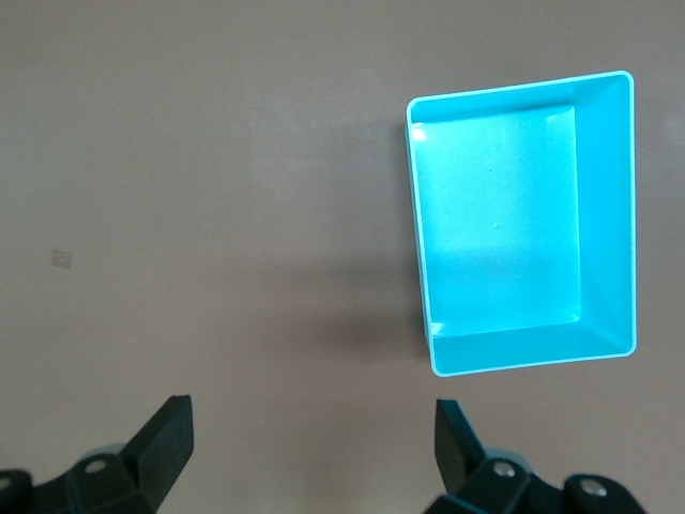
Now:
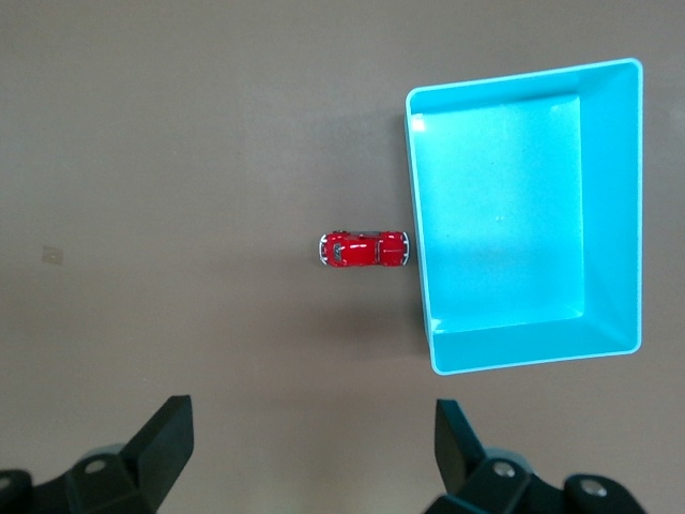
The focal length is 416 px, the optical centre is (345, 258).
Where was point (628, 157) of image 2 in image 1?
[621, 165]
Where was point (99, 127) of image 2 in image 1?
[109, 135]
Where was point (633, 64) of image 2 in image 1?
[624, 76]
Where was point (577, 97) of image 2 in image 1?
[572, 108]
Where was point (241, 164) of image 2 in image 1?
[246, 171]
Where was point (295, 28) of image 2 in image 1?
[300, 41]
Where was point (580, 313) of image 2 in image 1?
[577, 317]
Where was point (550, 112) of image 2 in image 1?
[546, 122]
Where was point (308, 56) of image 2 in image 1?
[313, 67]
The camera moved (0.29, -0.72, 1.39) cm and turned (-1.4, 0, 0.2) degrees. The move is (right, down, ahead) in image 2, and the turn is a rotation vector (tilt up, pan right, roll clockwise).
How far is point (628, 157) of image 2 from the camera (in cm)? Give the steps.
Same point in image 1: (621, 165)
Lens distortion: small
Without the rotation = (621, 165) rotated by (1.4, 0, -0.2) degrees = (622, 153)
Disparity in x = 622 - 628 = -6 px, too small to triangulate
Depth: about 44.2 cm
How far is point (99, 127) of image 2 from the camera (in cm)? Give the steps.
Same point in image 1: (109, 135)
Lens distortion: small
Without the rotation = (109, 135) rotated by (1.4, 0, -0.2) degrees = (107, 125)
Disparity in x = 107 - 99 = 8 px, too small to triangulate
Depth: about 53.6 cm
